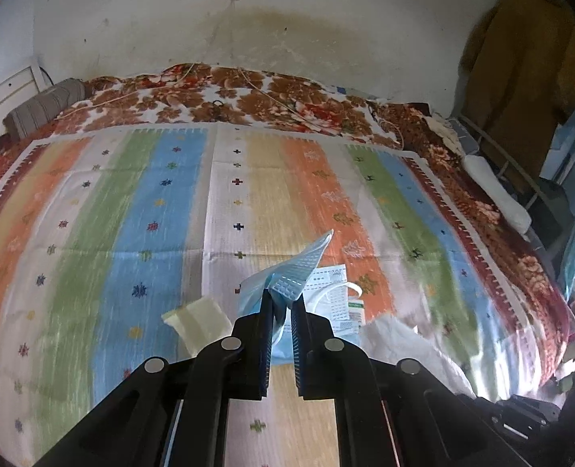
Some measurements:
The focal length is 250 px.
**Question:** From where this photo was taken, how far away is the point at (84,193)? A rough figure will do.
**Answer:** Maybe 37 cm.

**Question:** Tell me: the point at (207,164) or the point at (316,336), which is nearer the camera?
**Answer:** That would be the point at (316,336).

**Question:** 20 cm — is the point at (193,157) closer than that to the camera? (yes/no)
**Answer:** No

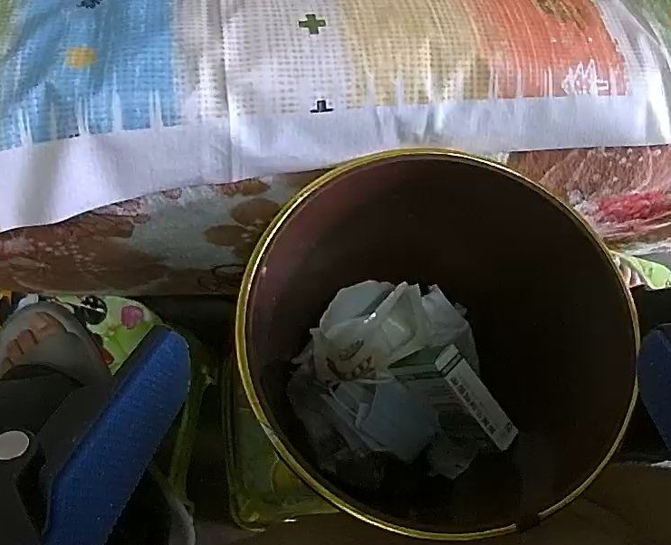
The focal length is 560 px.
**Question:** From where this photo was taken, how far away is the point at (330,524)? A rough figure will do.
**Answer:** Maybe 36 cm.

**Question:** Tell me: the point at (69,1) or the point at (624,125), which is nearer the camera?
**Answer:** That would be the point at (69,1).

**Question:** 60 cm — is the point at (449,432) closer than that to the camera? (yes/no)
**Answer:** Yes

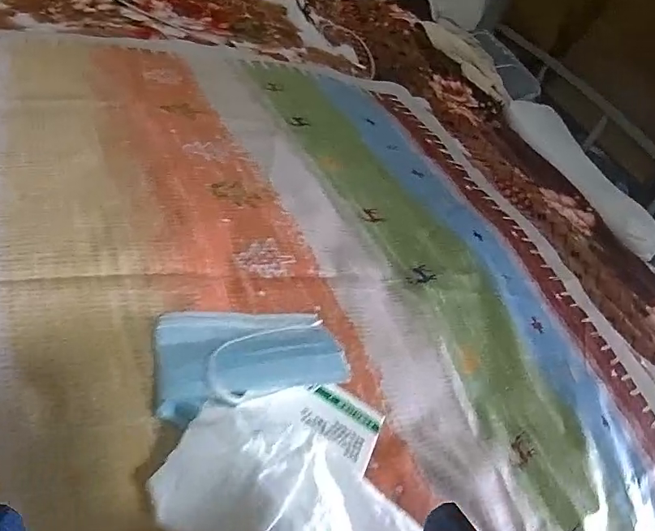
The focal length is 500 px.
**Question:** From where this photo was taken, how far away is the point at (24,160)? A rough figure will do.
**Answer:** Maybe 31 cm.

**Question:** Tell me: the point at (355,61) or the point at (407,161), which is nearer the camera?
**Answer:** That would be the point at (407,161).

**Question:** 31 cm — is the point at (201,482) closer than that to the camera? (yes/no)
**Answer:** Yes

